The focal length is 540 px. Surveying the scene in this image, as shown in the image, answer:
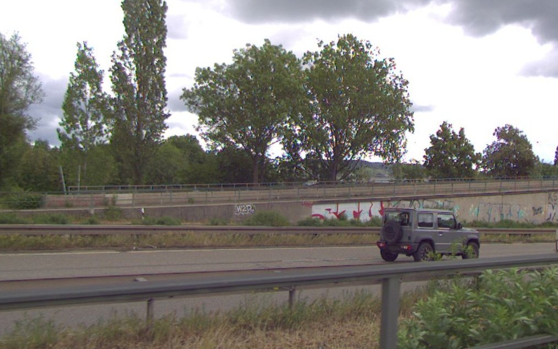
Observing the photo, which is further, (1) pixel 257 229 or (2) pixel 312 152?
(2) pixel 312 152

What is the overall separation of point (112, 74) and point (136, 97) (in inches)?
113

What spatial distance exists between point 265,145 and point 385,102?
12.9 metres

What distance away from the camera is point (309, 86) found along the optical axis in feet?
187

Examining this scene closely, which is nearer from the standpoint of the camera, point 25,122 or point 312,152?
point 25,122

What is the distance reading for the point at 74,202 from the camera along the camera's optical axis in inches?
1256

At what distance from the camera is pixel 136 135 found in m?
46.9

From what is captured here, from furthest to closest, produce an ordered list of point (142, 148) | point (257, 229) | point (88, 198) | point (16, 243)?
point (142, 148), point (88, 198), point (257, 229), point (16, 243)

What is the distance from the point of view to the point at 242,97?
5267 centimetres

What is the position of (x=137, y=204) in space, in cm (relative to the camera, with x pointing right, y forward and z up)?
(-871, 3340, -180)

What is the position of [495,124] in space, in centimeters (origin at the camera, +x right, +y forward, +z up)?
(2978, 7501, 654)

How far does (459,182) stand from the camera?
61.1 m

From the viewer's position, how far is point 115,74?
4651cm

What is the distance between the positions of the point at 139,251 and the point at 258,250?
399cm

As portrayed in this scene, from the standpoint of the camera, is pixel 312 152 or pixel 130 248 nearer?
pixel 130 248

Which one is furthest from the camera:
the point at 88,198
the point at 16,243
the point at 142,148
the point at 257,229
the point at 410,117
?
the point at 410,117

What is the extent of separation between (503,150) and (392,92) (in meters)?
26.8

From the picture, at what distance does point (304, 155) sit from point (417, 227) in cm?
4576

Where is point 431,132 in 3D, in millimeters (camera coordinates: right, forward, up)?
(18768, 67197, 5008)

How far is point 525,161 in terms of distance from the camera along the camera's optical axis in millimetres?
73167

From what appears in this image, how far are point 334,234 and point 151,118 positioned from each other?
28.7 meters

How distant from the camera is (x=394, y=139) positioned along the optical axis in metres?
52.7

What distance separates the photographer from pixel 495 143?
75.1 m
